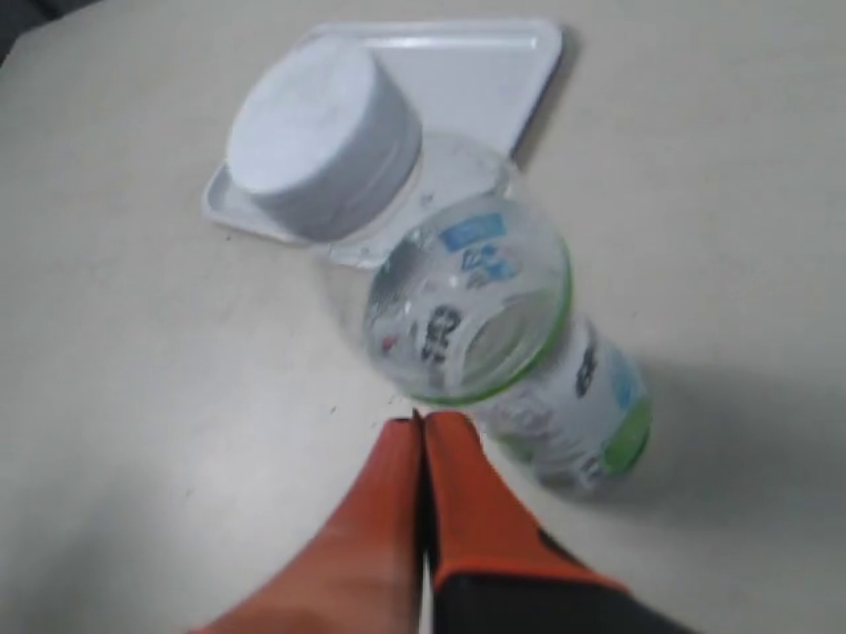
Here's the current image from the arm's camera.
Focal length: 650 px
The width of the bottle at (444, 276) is 2.4 inches.
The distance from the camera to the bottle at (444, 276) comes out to 6.3 inches.
